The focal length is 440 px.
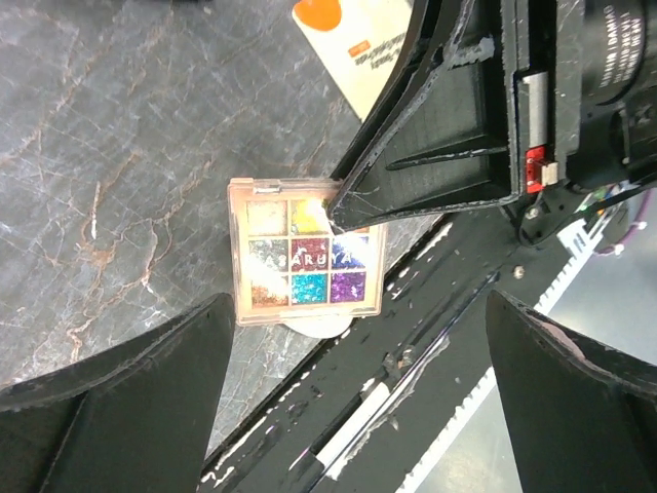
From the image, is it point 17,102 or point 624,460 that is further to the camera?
point 17,102

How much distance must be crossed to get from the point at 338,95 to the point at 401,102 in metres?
0.178

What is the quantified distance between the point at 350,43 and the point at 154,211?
0.194m

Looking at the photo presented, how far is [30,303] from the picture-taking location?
262mm

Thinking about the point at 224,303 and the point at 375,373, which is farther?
the point at 375,373

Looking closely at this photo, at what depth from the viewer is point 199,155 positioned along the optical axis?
301 mm

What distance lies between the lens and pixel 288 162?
32.1 cm

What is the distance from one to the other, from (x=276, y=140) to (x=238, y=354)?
0.494 feet

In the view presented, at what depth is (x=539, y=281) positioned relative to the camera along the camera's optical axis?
38.7 cm

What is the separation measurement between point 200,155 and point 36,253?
0.110m

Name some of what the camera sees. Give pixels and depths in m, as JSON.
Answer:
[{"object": "palette", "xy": [308, 261], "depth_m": 0.210}, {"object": "white-orange sachet", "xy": [354, 41], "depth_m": 0.347}]

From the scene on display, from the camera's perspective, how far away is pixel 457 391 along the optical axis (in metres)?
0.347

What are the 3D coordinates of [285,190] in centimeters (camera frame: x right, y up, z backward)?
(-1.8, 2.4, -19.3)

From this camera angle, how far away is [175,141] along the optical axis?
0.297 m

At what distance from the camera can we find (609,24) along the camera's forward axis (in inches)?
6.08

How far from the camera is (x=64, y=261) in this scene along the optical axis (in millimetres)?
269

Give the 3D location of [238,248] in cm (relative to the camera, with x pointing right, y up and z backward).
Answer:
(-4.0, -0.1, -20.3)

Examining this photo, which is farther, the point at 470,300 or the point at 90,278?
the point at 470,300
